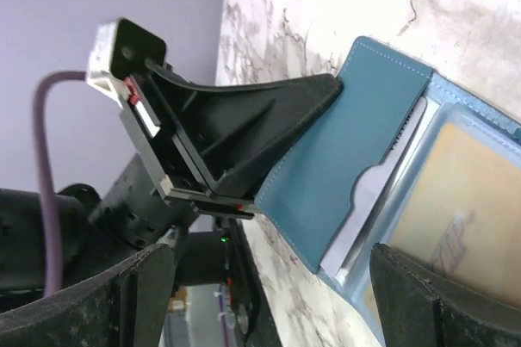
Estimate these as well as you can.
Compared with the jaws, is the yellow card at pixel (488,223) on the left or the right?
Right.
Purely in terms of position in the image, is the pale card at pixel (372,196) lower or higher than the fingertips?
In the image, the pale card at pixel (372,196) appears higher than the fingertips.
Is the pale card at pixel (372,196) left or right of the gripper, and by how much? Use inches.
It's 1.7 in right.
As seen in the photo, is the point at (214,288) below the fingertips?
Yes.
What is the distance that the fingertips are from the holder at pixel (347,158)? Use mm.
The holder at pixel (347,158) is 58 mm away.
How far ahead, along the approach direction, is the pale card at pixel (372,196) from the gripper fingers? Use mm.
Roughly 23 mm.
